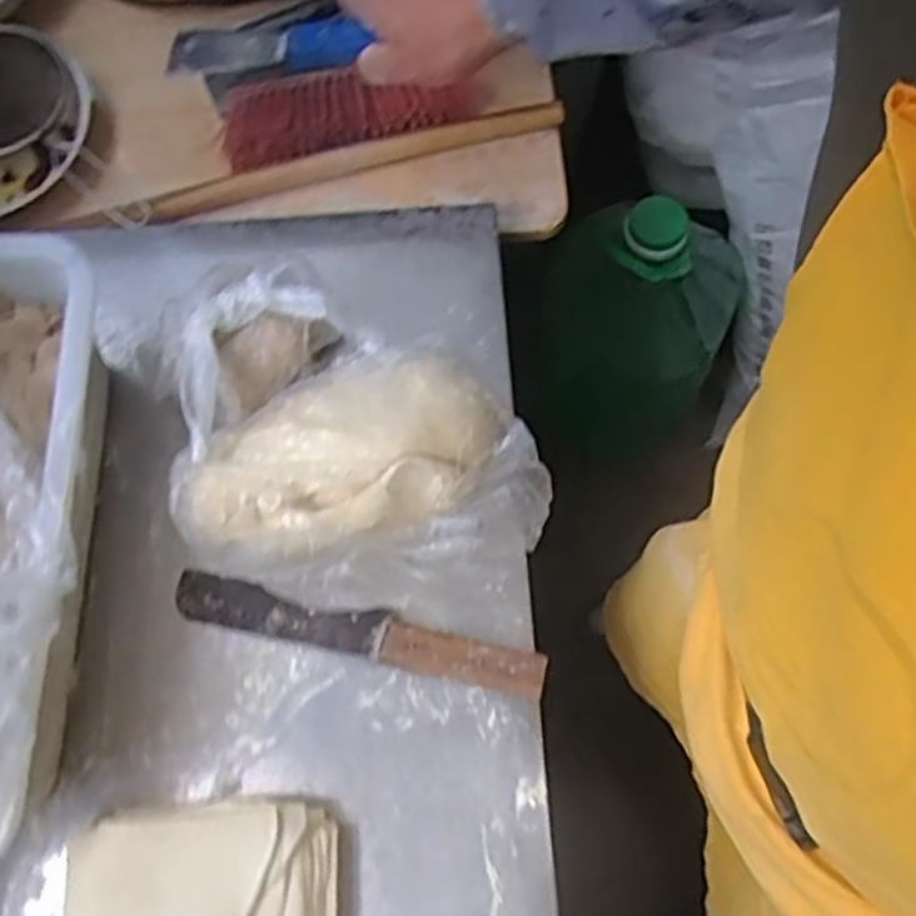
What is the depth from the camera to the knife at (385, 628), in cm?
60.2
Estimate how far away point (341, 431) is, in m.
0.566
